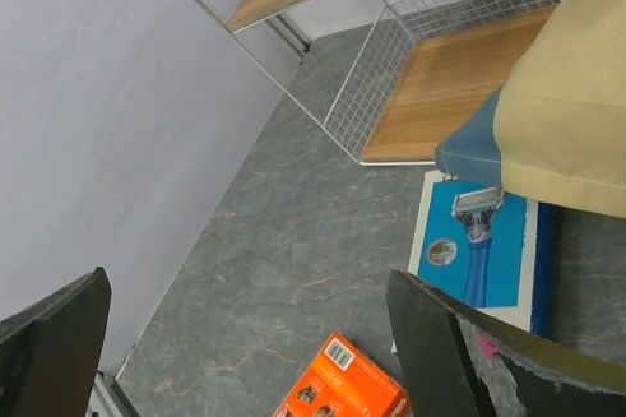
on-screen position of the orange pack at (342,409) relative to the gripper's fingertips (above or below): below
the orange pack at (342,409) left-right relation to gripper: right
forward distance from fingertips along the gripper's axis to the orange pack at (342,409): 7 centimeters
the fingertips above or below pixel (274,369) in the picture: above
